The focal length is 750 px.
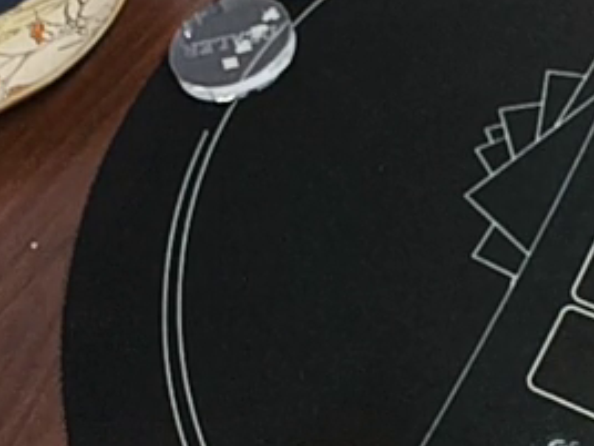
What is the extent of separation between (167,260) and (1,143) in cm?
13.1

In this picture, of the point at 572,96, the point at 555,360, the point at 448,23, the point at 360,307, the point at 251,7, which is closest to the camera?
the point at 555,360

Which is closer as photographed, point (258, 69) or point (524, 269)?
point (524, 269)

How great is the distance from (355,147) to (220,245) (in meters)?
0.07

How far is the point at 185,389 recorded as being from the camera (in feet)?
0.88

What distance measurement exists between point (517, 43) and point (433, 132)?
0.192 feet

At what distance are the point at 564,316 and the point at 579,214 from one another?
0.04 meters

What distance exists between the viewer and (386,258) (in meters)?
0.27

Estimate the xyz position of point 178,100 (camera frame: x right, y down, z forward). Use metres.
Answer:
(-0.055, -0.055, 0.338)

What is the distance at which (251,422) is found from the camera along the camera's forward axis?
0.25m

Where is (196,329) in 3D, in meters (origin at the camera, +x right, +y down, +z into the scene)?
(-0.038, 0.040, 0.278)

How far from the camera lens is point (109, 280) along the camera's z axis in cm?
29.8

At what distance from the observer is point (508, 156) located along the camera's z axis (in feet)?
0.92

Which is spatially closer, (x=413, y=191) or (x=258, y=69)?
(x=413, y=191)

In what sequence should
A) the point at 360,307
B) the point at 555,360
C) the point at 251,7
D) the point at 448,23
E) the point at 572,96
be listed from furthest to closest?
the point at 251,7 > the point at 448,23 > the point at 572,96 > the point at 360,307 > the point at 555,360

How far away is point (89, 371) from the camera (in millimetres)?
280

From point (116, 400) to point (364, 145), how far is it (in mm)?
140

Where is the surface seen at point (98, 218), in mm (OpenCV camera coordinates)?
(-86, -1, 316)

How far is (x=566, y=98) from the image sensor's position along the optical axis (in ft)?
0.94

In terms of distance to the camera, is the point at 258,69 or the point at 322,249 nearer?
the point at 322,249

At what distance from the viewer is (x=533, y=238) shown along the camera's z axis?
26.0cm

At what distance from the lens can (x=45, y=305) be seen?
11.94 inches

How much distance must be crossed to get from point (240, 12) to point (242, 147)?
0.248ft
